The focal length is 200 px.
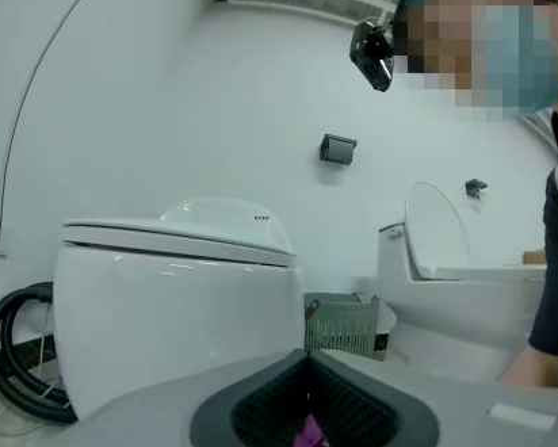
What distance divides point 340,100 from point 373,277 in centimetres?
109.5

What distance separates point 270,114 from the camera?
1128 mm

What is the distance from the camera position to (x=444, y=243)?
66.9 cm

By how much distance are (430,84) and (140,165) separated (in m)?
2.214

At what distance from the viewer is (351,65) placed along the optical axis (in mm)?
1279

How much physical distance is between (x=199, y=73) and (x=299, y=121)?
745 mm

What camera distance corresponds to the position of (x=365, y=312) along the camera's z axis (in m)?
0.608

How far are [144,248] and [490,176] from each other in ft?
7.131

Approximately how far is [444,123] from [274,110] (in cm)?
130.2

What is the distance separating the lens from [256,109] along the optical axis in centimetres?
113.2

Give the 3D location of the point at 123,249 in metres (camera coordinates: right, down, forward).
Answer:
(-0.127, 0.018, 0.149)

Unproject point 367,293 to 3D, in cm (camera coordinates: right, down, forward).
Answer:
(45.0, 35.3, 93.5)

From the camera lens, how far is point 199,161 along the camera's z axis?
104.6 centimetres

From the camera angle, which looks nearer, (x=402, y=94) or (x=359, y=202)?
(x=359, y=202)

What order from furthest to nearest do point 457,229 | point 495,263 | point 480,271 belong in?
point 495,263, point 457,229, point 480,271

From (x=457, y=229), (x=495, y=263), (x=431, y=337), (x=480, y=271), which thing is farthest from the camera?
(x=495, y=263)

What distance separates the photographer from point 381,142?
113.7 centimetres

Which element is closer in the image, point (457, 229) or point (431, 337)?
point (431, 337)

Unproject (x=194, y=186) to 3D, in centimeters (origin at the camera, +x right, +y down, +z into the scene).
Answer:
(-42.6, -19.2, 101.7)

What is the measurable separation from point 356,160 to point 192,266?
1.137 metres

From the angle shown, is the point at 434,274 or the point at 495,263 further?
the point at 495,263

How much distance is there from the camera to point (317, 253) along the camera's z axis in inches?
38.48

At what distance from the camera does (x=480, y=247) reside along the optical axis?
105.5 centimetres
